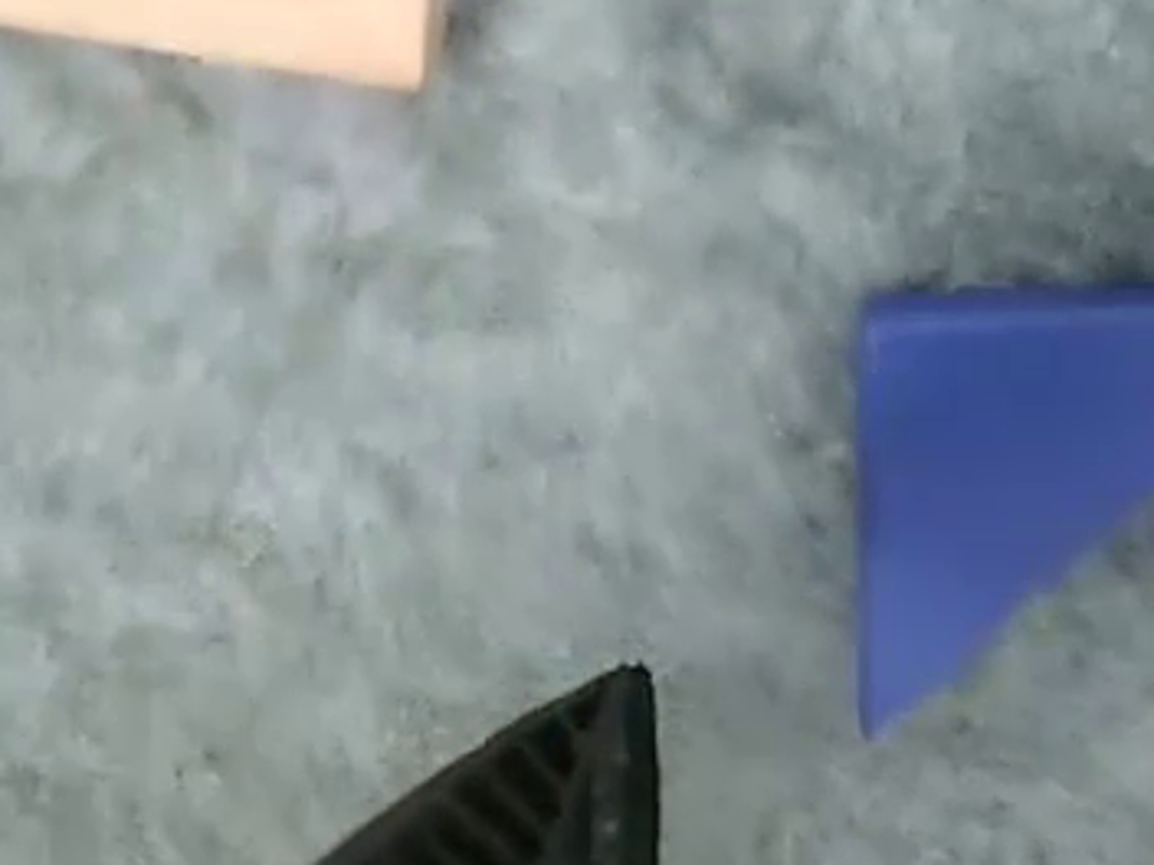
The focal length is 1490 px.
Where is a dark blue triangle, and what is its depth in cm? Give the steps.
Position in the image: (1044, 457)
Edges: (911, 289), (1118, 522)
Span in the image = sqrt((1118 - 911)^2 + (522 - 289)^2) = 312 px
Actual span: about 3.2 cm
Distance from the camera = focal length * actual span / span in the image = 1490 * 3.2 / 312 = 15.3 cm
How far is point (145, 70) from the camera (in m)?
0.143
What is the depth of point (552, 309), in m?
0.152
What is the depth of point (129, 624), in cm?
16.8
